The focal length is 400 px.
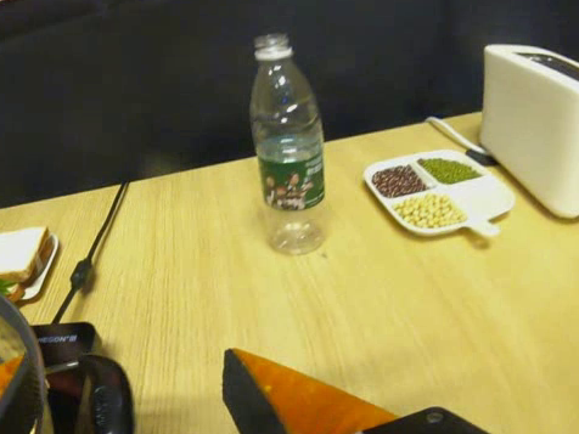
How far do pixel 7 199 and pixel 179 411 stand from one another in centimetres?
56.1

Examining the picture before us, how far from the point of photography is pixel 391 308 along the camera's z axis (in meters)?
0.344

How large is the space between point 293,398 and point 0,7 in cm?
64.0

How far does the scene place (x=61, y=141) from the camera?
21.53 inches

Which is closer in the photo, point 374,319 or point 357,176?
point 374,319

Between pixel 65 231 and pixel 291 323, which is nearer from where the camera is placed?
pixel 291 323

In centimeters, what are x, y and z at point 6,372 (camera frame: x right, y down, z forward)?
(-9.3, 6.8, 10.3)

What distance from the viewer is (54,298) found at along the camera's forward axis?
1.140 ft

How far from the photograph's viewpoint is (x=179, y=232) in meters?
0.465

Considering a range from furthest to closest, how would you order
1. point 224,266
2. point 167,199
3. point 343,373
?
point 167,199
point 224,266
point 343,373

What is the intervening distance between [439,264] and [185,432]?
0.286 metres

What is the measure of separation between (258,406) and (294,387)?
14 millimetres

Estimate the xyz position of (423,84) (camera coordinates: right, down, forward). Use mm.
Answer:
(292, -276, 712)

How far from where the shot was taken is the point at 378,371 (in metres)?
0.288

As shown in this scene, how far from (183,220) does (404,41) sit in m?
0.549

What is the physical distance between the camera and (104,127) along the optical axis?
56.6 cm

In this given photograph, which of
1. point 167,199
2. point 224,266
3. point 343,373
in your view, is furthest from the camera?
point 167,199

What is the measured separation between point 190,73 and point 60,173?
29.9cm

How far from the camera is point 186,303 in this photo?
0.364m

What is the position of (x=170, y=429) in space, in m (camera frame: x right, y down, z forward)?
(-0.070, 0.183, 0.246)

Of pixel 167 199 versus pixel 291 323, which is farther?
pixel 167 199

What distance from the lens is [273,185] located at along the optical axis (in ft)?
1.224

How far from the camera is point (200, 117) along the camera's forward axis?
619 millimetres
